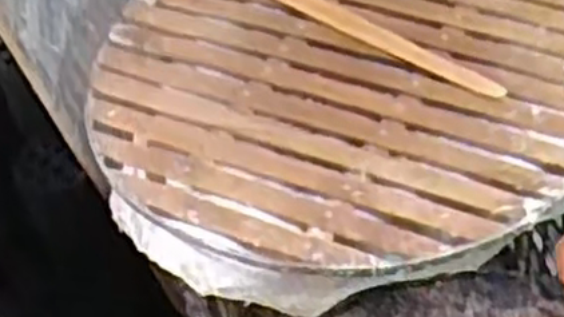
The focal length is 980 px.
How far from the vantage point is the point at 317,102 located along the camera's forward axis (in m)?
0.861

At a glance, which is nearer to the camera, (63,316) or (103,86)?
(103,86)

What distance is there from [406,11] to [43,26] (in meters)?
0.359

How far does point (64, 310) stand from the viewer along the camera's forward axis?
5.034ft

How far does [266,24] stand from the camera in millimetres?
941

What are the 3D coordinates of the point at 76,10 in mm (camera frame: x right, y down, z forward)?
(-233, -169, 1134)

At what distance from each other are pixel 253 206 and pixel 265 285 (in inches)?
2.46

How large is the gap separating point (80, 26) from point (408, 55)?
42.2cm

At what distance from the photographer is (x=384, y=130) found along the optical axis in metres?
0.823

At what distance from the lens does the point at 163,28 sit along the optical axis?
95.5cm

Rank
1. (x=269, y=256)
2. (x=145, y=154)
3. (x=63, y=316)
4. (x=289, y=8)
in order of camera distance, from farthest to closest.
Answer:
1. (x=63, y=316)
2. (x=289, y=8)
3. (x=145, y=154)
4. (x=269, y=256)

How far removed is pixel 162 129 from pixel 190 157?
1.91 inches

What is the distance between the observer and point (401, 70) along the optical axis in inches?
34.31

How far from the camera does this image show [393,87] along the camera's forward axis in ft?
2.813

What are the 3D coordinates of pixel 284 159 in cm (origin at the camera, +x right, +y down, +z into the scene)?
(0.2, 0.1, 81.8)

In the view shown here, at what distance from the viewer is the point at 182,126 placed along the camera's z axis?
0.868 m

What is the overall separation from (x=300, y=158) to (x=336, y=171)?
36 millimetres

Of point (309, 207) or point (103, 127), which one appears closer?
point (309, 207)

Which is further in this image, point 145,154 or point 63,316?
point 63,316

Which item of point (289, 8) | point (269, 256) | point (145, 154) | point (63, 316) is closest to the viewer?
point (269, 256)

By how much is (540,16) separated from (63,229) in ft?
2.886

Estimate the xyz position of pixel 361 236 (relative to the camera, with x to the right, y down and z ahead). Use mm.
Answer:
(60, 59, 743)

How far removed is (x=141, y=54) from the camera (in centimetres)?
93.4
